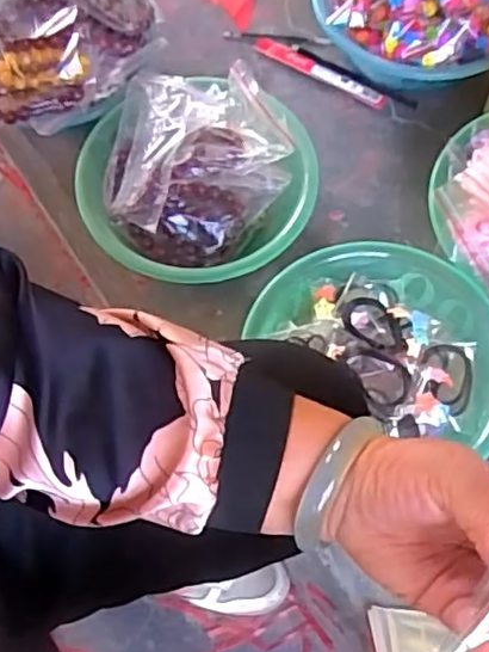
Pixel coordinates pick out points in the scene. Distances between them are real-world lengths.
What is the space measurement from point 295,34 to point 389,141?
0.619 ft

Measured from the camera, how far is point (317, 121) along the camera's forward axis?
0.85m

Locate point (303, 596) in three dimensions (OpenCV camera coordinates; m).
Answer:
(0.064, 0.300, 0.752)

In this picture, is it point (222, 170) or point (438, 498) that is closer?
point (438, 498)

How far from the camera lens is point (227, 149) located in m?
0.74

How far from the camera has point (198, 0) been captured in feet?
3.02

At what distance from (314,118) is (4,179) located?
48.8cm

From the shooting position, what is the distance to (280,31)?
893 millimetres

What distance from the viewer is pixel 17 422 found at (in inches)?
13.30

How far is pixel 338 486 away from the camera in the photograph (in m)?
0.34

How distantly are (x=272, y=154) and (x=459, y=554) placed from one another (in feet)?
1.63

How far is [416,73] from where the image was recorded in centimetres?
79.3

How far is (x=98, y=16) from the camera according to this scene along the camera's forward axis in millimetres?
752

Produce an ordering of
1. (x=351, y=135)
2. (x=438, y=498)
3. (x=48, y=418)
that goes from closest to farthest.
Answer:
(x=438, y=498), (x=48, y=418), (x=351, y=135)

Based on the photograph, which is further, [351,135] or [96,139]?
[351,135]

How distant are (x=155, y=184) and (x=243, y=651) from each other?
0.51 meters

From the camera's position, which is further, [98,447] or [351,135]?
[351,135]

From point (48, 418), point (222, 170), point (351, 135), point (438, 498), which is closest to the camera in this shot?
point (438, 498)

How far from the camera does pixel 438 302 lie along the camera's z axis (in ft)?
2.28

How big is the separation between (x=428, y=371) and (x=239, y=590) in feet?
1.01

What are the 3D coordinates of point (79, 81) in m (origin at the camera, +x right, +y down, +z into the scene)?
(-0.173, -0.249, 0.740)

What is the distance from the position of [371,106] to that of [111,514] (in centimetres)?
64.4

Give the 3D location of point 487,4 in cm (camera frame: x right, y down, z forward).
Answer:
(25.1, -33.2, 78.8)
